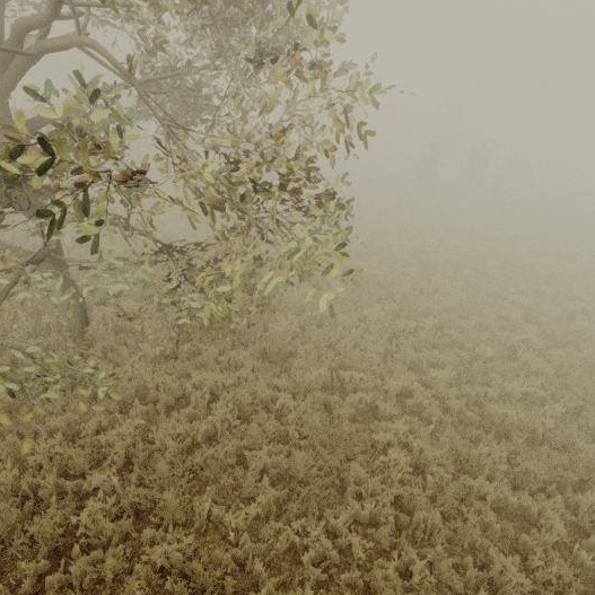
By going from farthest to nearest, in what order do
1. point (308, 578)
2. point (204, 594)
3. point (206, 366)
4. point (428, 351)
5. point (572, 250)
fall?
point (572, 250), point (428, 351), point (206, 366), point (308, 578), point (204, 594)

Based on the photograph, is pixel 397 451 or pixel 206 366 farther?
pixel 206 366

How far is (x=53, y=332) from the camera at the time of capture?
800 cm

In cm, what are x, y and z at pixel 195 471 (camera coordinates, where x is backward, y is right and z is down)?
(-617, -166, 290)

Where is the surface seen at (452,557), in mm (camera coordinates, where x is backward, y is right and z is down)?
(-5133, 2271, 3788)

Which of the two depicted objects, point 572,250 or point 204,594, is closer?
point 204,594

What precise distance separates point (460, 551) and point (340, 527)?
6.06ft

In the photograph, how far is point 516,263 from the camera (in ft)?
49.6

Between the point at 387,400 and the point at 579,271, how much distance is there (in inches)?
507

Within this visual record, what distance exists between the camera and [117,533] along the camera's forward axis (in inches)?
204

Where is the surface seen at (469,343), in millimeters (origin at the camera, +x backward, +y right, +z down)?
(-9445, 4660, 1252)

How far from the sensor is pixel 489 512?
5456mm

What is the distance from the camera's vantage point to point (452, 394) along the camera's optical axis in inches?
302

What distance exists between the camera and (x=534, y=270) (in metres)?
15.0

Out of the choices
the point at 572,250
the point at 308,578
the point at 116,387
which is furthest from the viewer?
the point at 572,250

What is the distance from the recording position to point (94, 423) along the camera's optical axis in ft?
21.1

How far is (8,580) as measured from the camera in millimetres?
4769

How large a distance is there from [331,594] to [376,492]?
1559 millimetres

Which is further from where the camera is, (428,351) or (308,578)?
(428,351)

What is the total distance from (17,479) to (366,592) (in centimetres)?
519

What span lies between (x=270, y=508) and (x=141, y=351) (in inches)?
192

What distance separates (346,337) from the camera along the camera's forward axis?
9.46 metres

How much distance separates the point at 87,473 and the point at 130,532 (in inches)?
51.8
